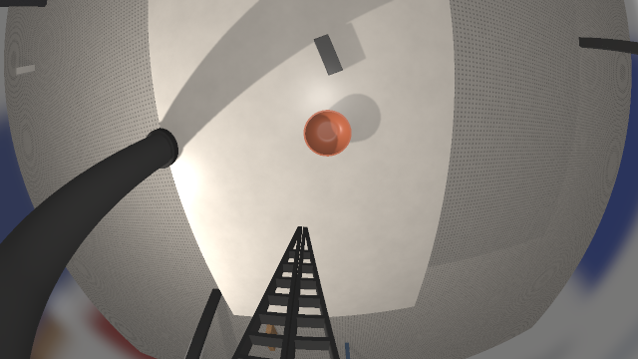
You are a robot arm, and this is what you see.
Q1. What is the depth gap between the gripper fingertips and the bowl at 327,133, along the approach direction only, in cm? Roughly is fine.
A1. I'd say 29 centimeters.

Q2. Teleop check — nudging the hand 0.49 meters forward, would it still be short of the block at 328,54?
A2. no

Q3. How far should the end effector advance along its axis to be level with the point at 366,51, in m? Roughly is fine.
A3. Close to 0.29 meters.

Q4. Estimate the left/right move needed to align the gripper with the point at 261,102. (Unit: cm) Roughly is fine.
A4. Just about 10 centimeters to the left.

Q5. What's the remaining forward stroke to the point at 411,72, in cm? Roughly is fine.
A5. That'd be 29 centimeters.

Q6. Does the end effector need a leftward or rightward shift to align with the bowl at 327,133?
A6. The bowl at 327,133? right.

